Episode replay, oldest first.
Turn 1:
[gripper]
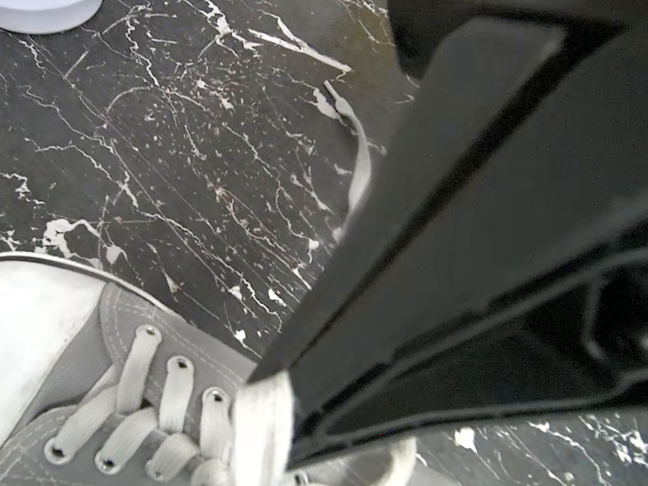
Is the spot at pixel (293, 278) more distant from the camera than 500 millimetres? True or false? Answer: False.
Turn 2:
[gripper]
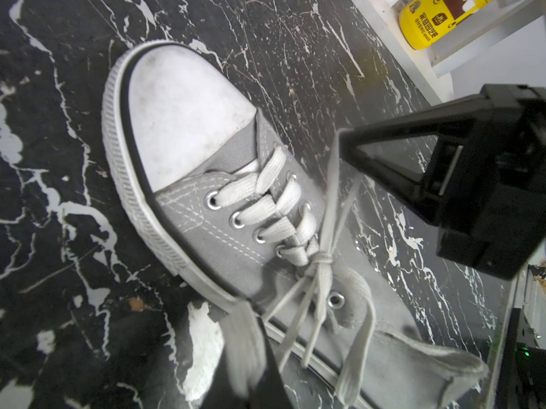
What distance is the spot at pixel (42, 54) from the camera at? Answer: About 95 millimetres.
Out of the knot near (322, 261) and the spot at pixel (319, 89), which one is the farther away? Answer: The spot at pixel (319, 89).
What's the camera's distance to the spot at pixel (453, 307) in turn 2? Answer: About 293 millimetres.
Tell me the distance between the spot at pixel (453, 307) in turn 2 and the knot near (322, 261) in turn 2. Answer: About 257 millimetres.
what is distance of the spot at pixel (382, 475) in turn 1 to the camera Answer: About 124 millimetres.
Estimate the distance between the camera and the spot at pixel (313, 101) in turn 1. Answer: About 291 millimetres.
